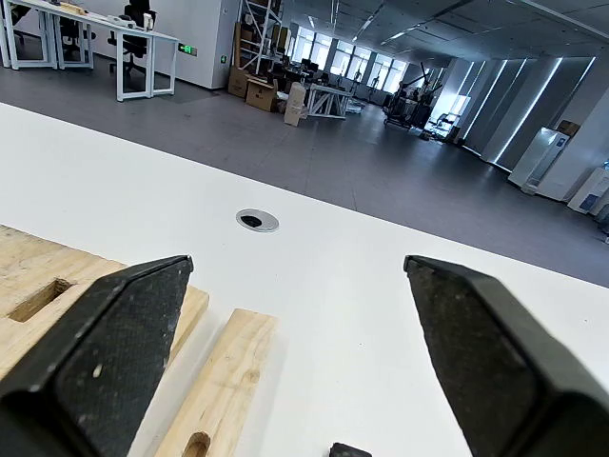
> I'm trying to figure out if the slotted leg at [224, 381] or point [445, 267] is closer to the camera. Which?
Point [445, 267] is the nearer one.
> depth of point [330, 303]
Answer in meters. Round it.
The camera is 0.29m from point [330, 303].
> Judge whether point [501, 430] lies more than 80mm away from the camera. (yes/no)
No.
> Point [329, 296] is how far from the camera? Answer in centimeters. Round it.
Looks like 30cm.
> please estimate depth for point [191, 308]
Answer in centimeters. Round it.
21cm, roughly.
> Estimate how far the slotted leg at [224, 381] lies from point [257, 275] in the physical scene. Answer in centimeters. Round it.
About 13cm.
